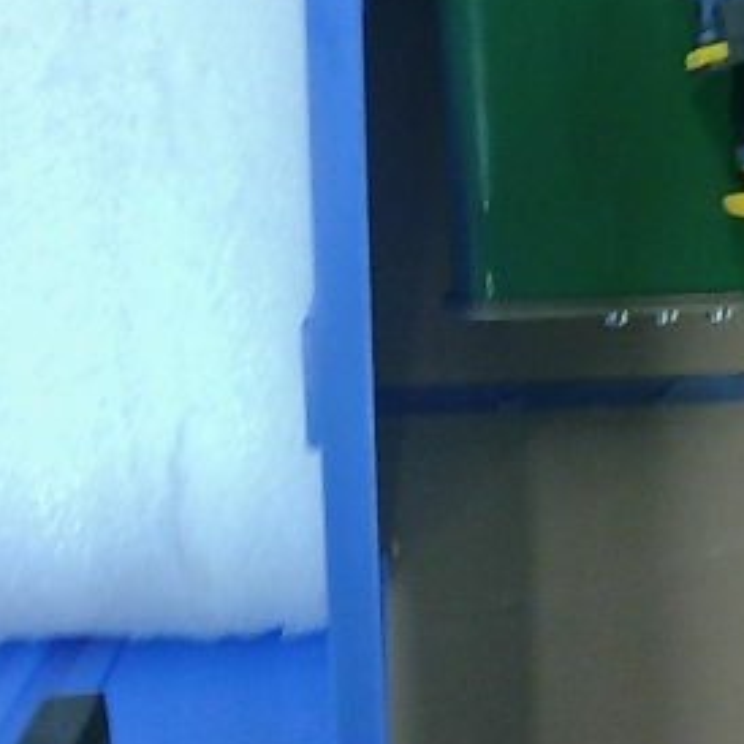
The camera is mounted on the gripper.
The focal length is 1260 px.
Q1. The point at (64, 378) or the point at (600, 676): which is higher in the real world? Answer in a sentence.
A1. The point at (64, 378) is higher.

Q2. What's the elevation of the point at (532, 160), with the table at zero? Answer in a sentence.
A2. Its height is 2.9 in.

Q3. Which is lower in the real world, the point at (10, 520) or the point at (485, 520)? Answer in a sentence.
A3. The point at (485, 520) is lower.

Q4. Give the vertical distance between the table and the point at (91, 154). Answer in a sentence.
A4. Its height is 1.3 in.

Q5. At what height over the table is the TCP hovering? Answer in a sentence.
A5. The tips are 10.0 in up.

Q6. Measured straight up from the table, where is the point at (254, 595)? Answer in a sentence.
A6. Its height is 1.3 in.

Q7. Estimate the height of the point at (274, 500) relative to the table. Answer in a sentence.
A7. It's 1.3 in up.

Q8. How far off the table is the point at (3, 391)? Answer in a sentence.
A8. It's 1.3 in up.

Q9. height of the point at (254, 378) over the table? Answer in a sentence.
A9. It's 1.3 in up.

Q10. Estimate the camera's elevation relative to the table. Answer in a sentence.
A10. The camera is at 15.9 in.

